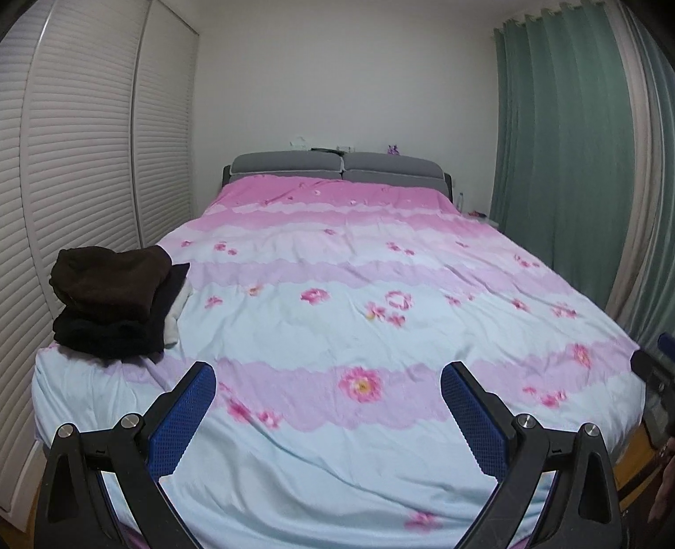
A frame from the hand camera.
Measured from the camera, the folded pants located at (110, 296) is 37 centimetres away.
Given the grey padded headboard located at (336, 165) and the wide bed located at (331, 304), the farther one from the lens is the grey padded headboard.
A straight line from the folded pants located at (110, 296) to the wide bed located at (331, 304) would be 46 centimetres long.
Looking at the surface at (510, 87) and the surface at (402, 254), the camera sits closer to the surface at (402, 254).
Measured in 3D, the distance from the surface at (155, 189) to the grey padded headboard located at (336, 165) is 143 centimetres.
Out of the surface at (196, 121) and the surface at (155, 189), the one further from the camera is the surface at (196, 121).
